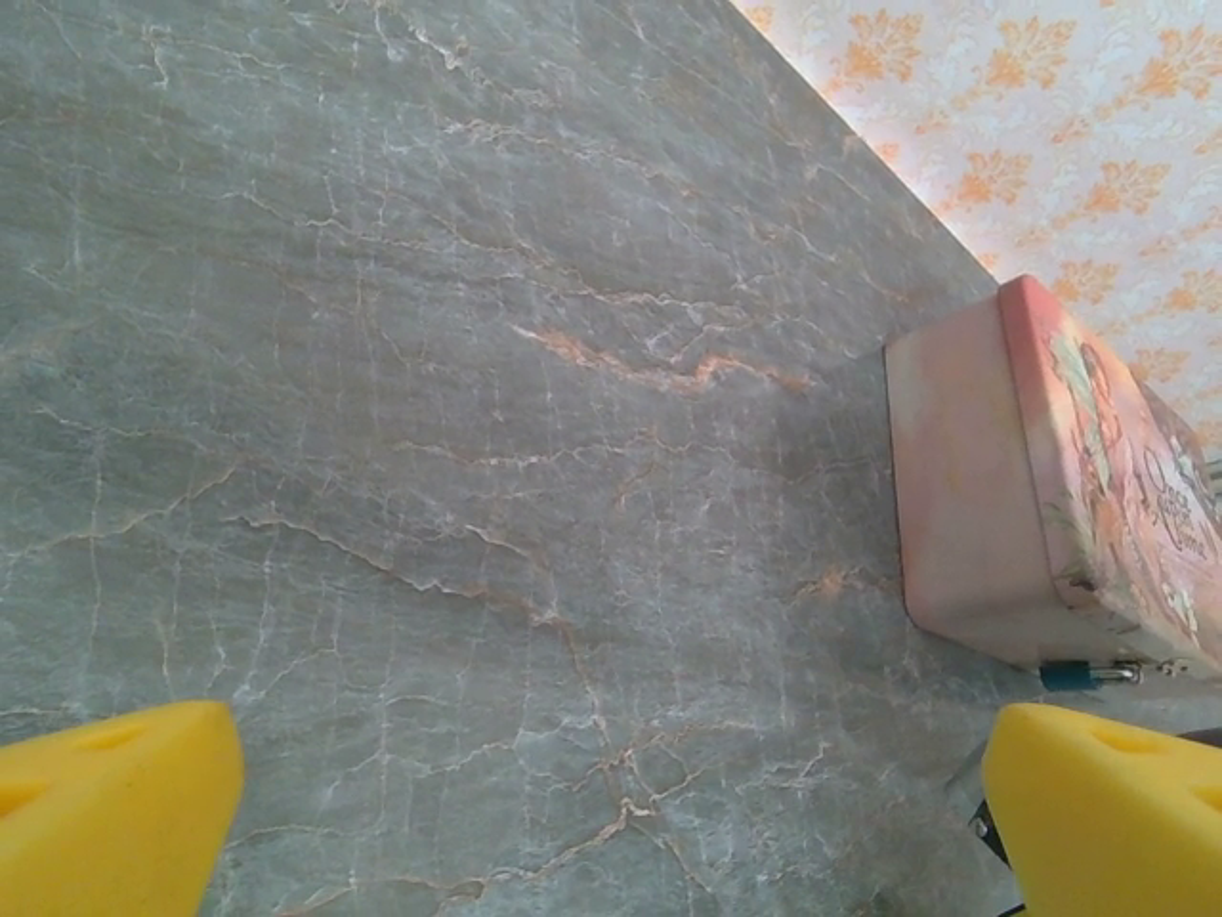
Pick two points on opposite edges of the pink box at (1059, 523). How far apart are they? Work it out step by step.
Real size ≈ 19.6 cm
Opposite edges: (1040, 285), (1071, 660)
Size in the image = √((1071 − 1040)² + (660 − 285)²) = 376 px
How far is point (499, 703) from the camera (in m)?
0.224
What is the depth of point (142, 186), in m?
0.205
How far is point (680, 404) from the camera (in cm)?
31.7
